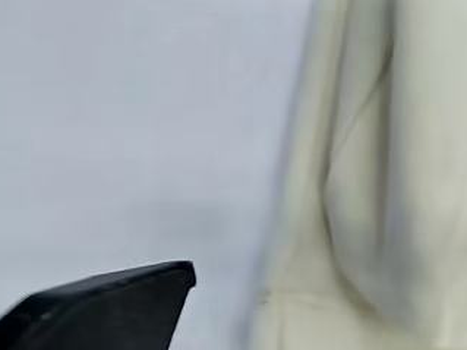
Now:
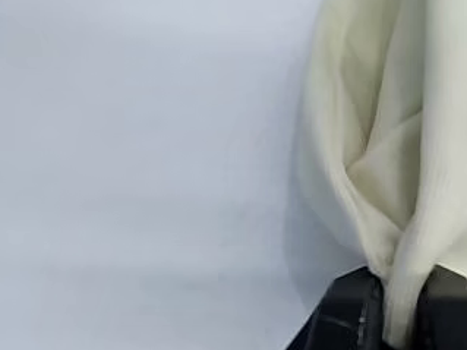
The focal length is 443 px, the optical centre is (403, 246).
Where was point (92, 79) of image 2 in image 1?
out of view
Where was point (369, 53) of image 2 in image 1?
out of view
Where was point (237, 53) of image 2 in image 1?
out of view
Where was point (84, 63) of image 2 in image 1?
out of view
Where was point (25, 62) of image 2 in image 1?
out of view
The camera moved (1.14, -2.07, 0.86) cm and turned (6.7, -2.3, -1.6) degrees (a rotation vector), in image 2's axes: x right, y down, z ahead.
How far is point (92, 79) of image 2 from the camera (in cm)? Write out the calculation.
Same point in image 1: out of view, so can't triangulate
Estimated depth ≈ 11.7 cm
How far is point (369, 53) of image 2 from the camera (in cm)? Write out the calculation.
Same point in image 1: out of view, so can't triangulate
Estimated depth ≈ 11.4 cm
